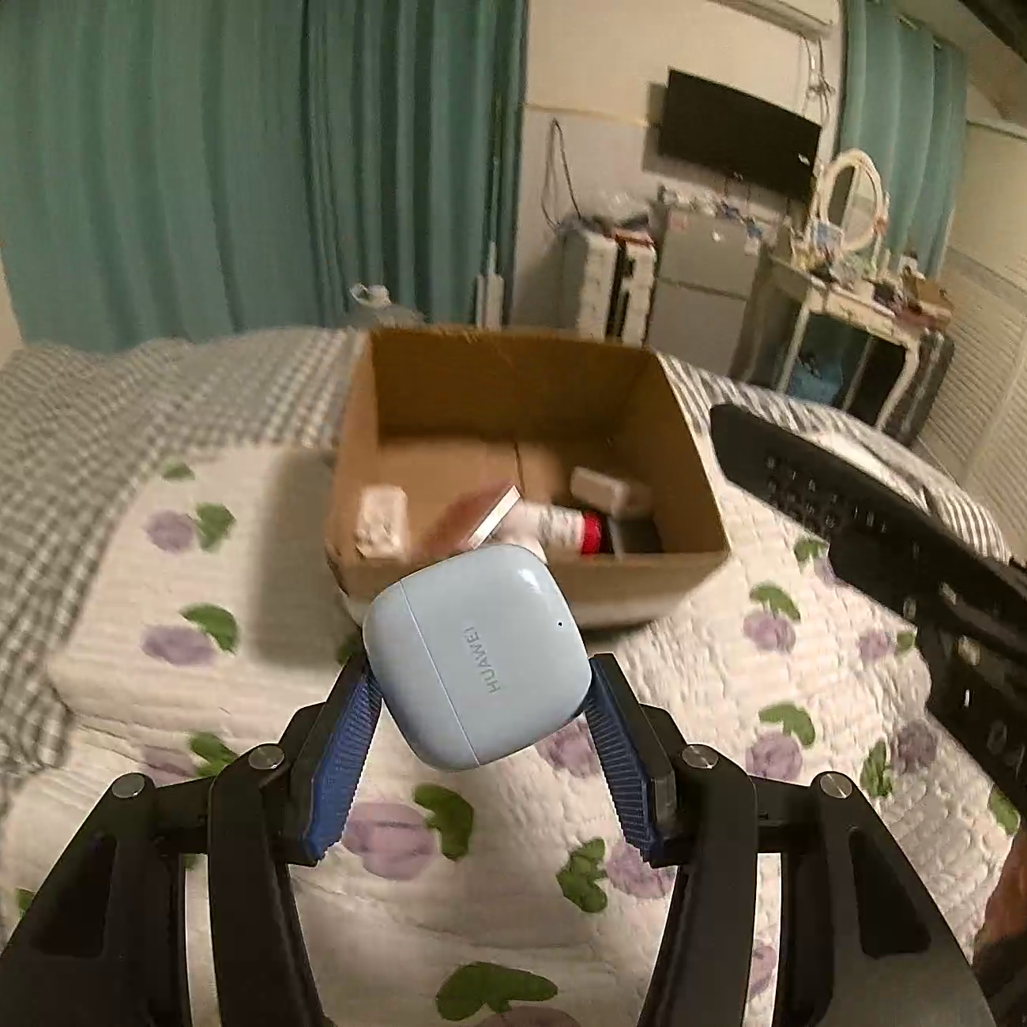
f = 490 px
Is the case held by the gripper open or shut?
The case is shut.
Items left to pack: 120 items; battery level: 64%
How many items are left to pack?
There are 120 items left to pack.
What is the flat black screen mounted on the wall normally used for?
It is normally used for watching shows, films and other video.
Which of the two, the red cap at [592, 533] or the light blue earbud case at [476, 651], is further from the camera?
red cap
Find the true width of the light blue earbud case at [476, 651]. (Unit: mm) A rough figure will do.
45
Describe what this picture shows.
A gripper holds a light blue HUAWEI case over a bed with a floral quilt, in front of an open cardboard box with a few small items in it.
